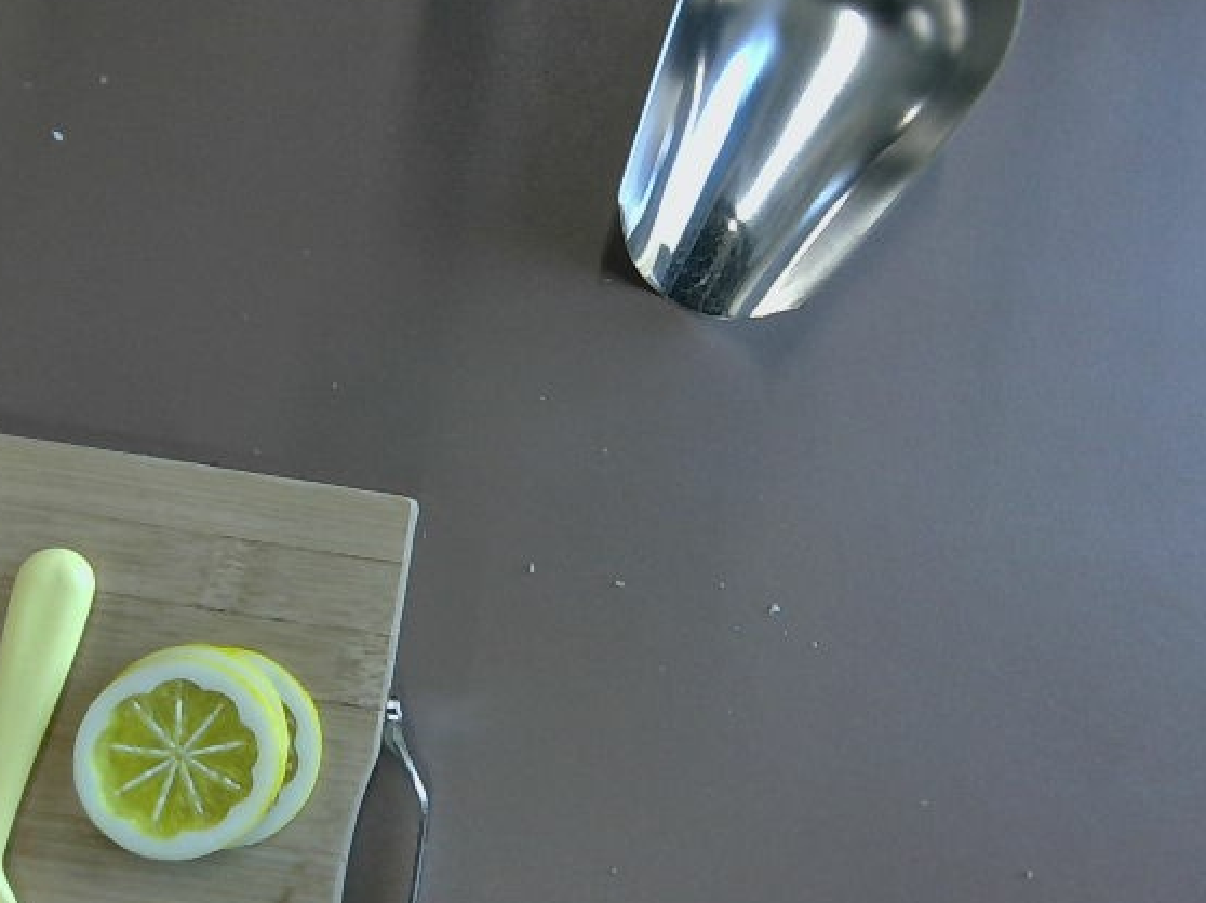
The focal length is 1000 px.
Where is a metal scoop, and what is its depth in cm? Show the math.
Position in the image: (813, 124)
Edges: (656, 67), (932, 154)
Apparent span = √((932 - 656)² + (154 - 67)²) = 289 px
True span ≈ 9.4 cm
Depth = focal length × true span / apparent span = 1000 × 9.4 / 289 = 32.5 cm
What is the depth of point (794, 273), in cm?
32.2
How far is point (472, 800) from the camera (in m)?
0.320
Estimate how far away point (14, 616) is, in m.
0.290
